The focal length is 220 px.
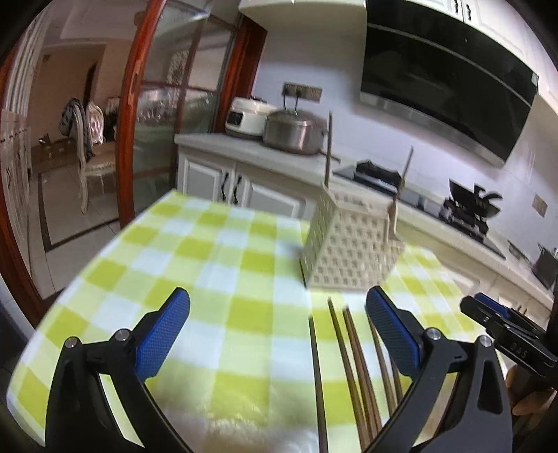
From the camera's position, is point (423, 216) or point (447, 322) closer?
point (447, 322)

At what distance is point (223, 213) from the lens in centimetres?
48.9

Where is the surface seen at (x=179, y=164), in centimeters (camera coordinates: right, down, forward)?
(-51.1, -33.4, 99.8)

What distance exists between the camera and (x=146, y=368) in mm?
60

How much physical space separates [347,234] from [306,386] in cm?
20.1

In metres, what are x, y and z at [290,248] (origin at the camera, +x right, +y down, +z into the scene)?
(0.024, 0.037, 0.426)

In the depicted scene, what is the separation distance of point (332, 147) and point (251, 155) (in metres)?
0.622

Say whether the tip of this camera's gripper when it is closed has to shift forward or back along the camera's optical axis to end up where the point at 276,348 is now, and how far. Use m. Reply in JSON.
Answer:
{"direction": "forward", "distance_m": 0.095}

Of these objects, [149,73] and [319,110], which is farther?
[319,110]

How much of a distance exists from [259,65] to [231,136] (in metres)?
0.630

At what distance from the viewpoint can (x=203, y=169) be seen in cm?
92.5

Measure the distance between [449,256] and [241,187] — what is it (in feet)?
2.707

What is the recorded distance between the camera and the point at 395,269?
0.440m

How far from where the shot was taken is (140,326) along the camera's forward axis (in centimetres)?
7.2

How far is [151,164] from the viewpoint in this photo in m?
1.022

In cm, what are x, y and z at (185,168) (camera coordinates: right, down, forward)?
(-46.8, -30.5, 98.3)

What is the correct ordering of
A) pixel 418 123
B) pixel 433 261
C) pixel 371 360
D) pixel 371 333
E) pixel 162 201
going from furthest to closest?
pixel 418 123
pixel 433 261
pixel 162 201
pixel 371 333
pixel 371 360

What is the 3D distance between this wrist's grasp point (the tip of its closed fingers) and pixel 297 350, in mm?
149

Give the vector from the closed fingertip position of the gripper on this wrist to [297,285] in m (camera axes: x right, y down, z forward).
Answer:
(0.031, 0.055, 0.202)

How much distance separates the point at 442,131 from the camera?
786 millimetres

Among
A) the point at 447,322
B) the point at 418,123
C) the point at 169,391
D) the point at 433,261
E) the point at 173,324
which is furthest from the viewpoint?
the point at 418,123

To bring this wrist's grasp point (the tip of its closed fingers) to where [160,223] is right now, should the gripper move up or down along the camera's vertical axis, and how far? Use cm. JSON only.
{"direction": "up", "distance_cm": 4.7}

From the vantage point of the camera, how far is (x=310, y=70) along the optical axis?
104.5 centimetres

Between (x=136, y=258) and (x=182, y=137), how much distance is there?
2.660ft

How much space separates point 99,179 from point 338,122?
2.787 metres

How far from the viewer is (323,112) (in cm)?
111.8

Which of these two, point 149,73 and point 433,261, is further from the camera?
point 149,73
